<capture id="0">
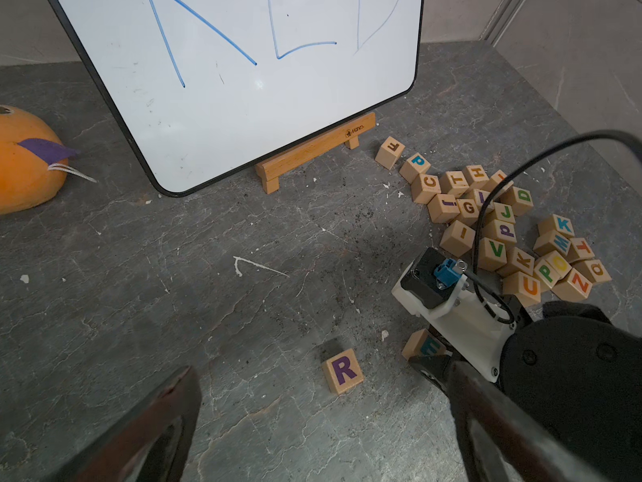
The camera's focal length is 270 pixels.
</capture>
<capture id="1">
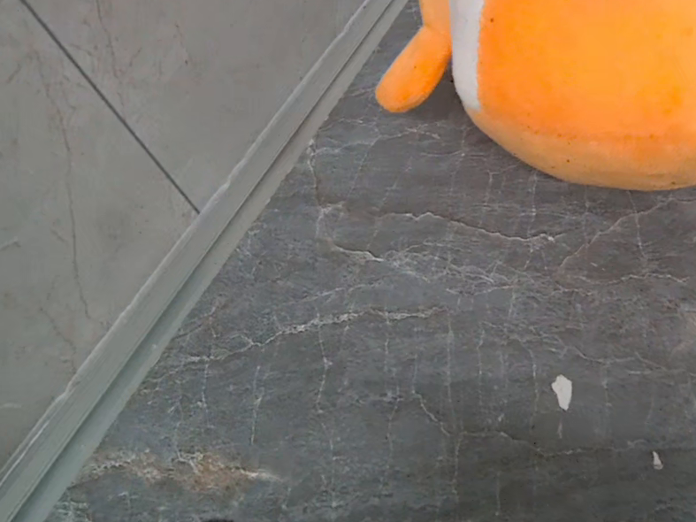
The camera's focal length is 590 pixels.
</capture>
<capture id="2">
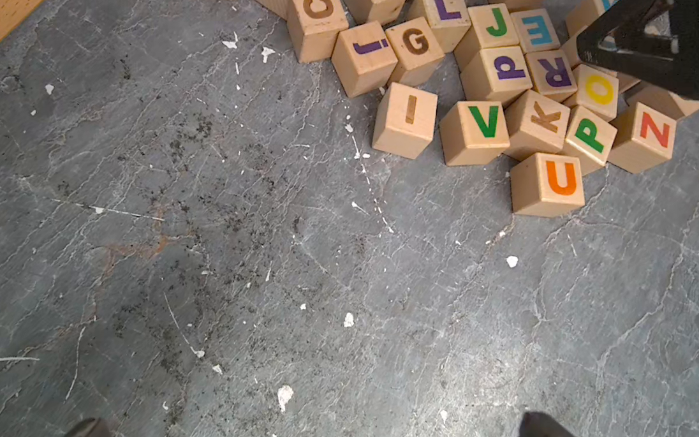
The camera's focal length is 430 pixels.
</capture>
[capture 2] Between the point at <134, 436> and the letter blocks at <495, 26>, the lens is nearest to the point at <134, 436>.
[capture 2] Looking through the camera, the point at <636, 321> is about 29.6 centimeters away.
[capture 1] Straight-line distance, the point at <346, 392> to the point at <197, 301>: 8.2 centimeters.
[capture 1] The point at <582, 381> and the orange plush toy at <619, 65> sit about 9.2 centimeters from each other.
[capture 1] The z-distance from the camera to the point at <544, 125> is 16.5 centimeters.
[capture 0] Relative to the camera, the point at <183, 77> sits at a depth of 24.2 centimeters.
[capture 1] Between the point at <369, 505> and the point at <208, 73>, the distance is 23.8 centimeters.
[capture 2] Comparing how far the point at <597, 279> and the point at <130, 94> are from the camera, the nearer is the point at <130, 94>.
